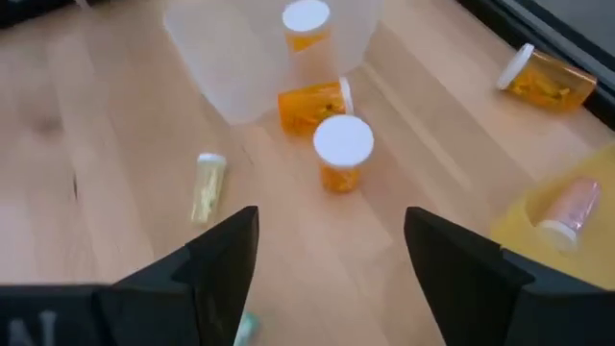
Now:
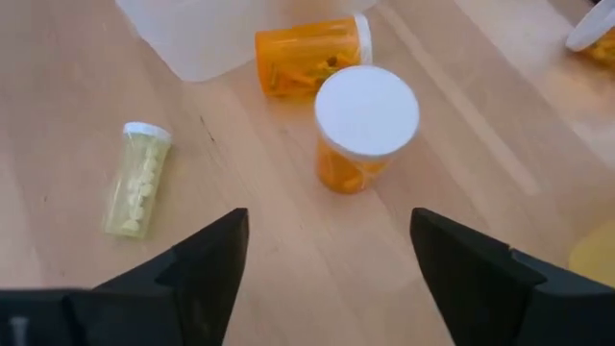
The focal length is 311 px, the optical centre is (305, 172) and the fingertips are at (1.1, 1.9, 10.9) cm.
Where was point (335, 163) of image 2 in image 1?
[329, 174]
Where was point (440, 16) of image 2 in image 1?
[405, 70]
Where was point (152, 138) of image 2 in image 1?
[215, 164]
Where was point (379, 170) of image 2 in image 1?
[355, 176]
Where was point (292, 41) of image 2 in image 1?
[302, 97]
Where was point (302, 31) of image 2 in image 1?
[307, 91]
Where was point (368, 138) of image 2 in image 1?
[345, 157]
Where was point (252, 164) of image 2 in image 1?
[277, 177]
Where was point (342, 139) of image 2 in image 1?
[330, 158]
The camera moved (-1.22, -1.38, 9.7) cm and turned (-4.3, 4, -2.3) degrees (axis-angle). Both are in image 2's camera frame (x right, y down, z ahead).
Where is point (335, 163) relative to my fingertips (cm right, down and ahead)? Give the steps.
In image 1: (329, 174)
Lens distortion: small
With the camera's turn undone = (329, 174) rotated by (4.3, -4, 2.3) degrees = (308, 151)
Parallax in x = 308 - 335 = -27 px
Pixels from centre = 308 - 305 = 3 px
Depth = (focal length * move right - pixels from centre * move ahead) / parallax = (311 * (-1.22) - 3 * 9.7) / (-27) = (-379.42 - 29.1) / (-27) = -408.52 / (-27) = 15.1 cm
Right of the camera = (x - centre x) * depth / focal length = (335 - 305) * 15.1 / 311 = 1.5 cm
Down from the camera = (y - centre y) * depth / focal length = (163 - 172) * 15.1 / 311 = -0.4 cm
Offset = (right, down, depth) - fingertips = (1.5, -0.4, 15.1) - (1.1, 1.9, 10.9) = (0.4, -2.3, 4.2) cm
Is that point where the fingertips would close? no
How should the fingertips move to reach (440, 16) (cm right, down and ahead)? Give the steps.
In image 1: (405, 70)
Lens distortion: small
With the camera's turn undone = (405, 70) rotated by (4.3, -4, 2.3) degrees = (388, 50)
Parallax in x = 388 - 440 = -52 px
Pixels from centre = 388 - 305 = 83 px
Depth = (focal length * move right - pixels from centre * move ahead) / parallax = (311 * (-1.22) - 83 * 9.7) / (-52) = (-379.42 - 805.1) / (-52) = -1184.52 / (-52) = 22.8 cm
Right of the camera = (x - centre x) * depth / focal length = (440 - 305) * 22.8 / 311 = 9.9 cm
Down from the camera = (y - centre y) * depth / focal length = (16 - 172) * 22.8 / 311 = -11.4 cm
Offset = (right, down, depth) - fingertips = (9.9, -11.4, 22.8) - (1.1, 1.9, 10.9) = (8.8, -13.3, 11.9) cm
Is that point where the fingertips would close? no
